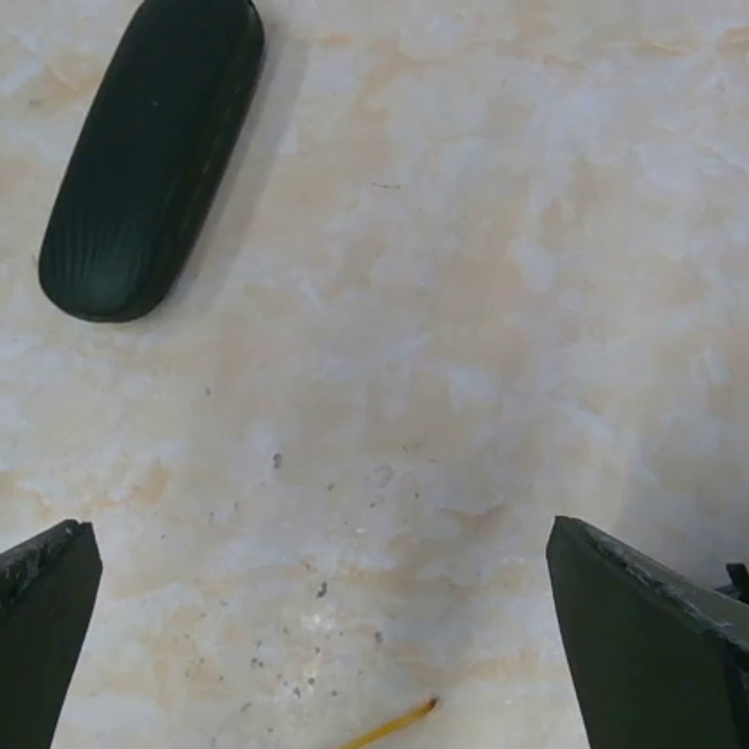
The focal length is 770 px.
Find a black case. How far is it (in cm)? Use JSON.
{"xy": [156, 142], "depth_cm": 32.1}
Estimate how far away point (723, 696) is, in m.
0.08
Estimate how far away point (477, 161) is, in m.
0.33
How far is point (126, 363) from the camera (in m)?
0.34
